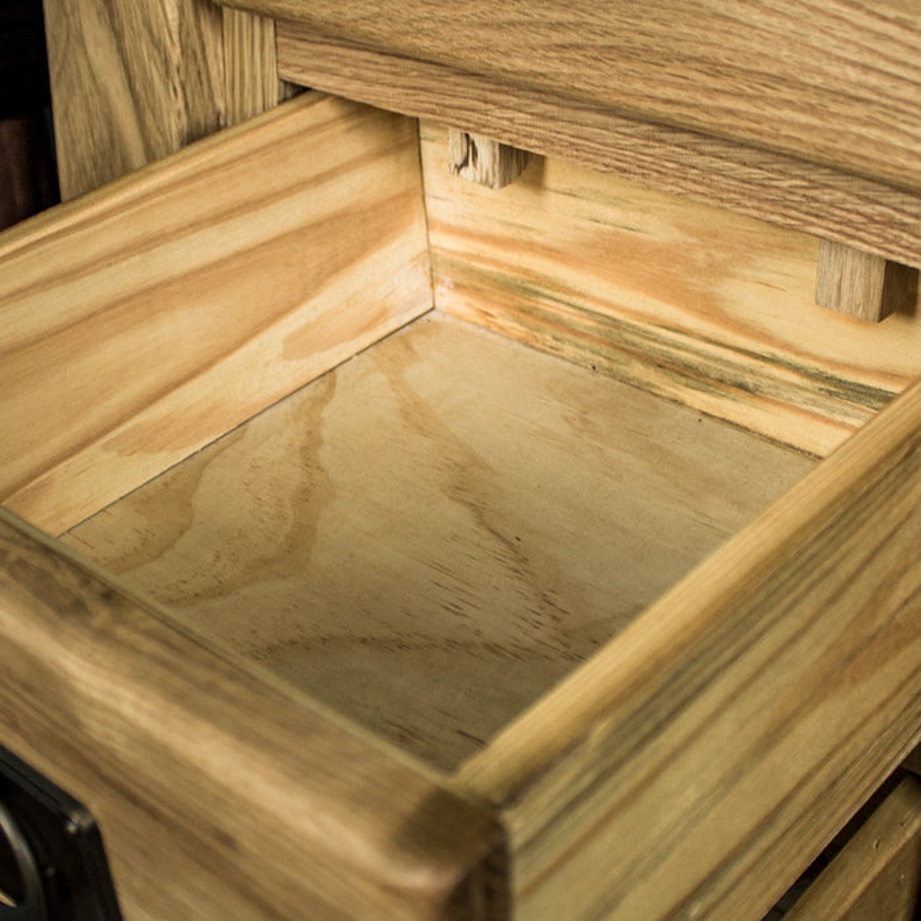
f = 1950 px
1. How much is the width of the wooden peg at column 861, row 282 in cm? A rough figure will do.
About 3 centimetres.
